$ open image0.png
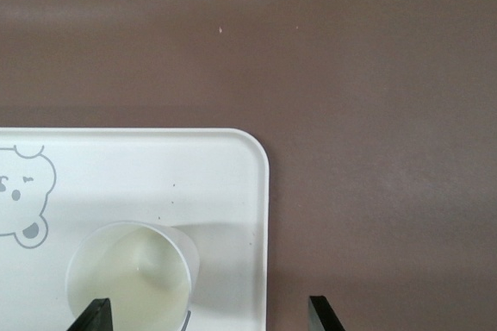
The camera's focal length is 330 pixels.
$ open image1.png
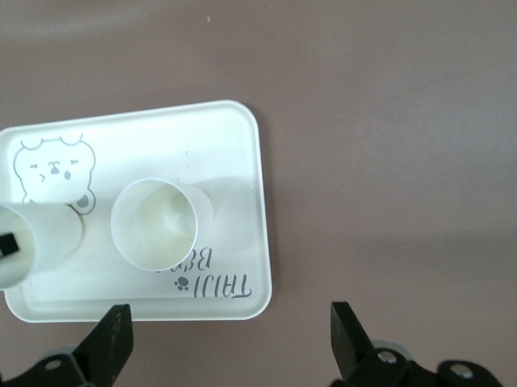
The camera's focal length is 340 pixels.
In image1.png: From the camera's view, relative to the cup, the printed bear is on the left.
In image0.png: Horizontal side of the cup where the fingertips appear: right
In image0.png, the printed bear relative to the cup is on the left.
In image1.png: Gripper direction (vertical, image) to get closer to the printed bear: up.
